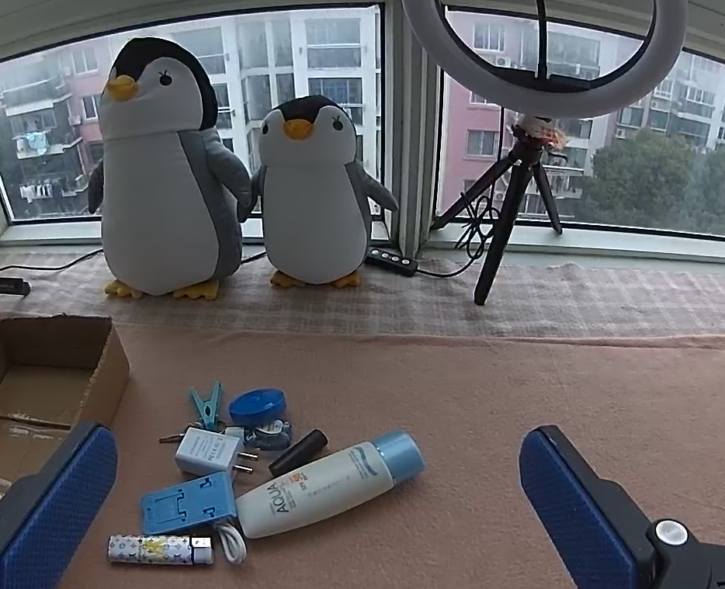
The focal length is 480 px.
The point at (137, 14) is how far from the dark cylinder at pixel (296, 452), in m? 0.504 m
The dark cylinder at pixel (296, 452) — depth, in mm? 358 mm
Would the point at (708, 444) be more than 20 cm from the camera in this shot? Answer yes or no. yes
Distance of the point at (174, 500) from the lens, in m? 0.315 m
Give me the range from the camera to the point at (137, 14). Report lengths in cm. 44.4 cm
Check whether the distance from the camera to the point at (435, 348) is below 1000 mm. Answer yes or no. yes
